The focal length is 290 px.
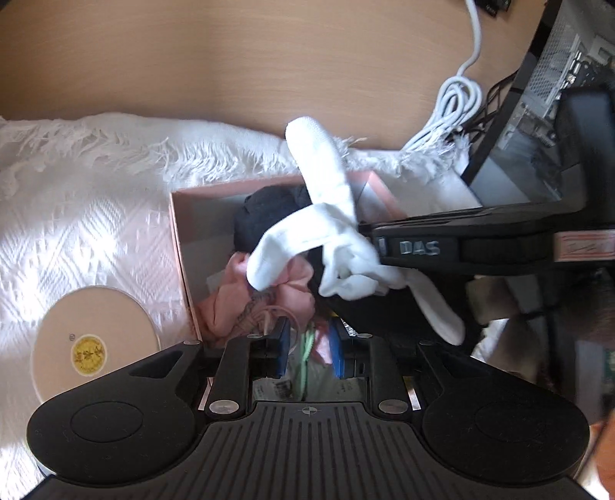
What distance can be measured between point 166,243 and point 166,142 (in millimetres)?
91

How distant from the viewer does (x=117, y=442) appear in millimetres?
41

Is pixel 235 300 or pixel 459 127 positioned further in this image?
pixel 459 127

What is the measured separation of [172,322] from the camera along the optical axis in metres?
0.199

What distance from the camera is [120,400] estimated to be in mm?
54

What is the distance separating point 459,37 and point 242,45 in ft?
0.830

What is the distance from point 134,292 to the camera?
0.642ft

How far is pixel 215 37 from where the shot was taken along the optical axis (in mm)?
190

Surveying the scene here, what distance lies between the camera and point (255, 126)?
0.280m

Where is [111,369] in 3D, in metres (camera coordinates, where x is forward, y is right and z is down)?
(0.090, -0.081, 0.047)

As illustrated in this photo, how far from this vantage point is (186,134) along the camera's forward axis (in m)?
0.227

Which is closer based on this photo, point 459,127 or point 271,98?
point 271,98

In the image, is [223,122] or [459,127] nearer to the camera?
[223,122]

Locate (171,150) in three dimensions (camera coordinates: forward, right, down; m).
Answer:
(0.224, -0.123, -0.092)

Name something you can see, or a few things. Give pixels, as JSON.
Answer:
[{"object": "pink cardboard box", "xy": [180, 250]}]

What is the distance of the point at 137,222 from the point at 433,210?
34.4 centimetres

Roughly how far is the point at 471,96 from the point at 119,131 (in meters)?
0.363

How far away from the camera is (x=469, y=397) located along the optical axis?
2.30 inches
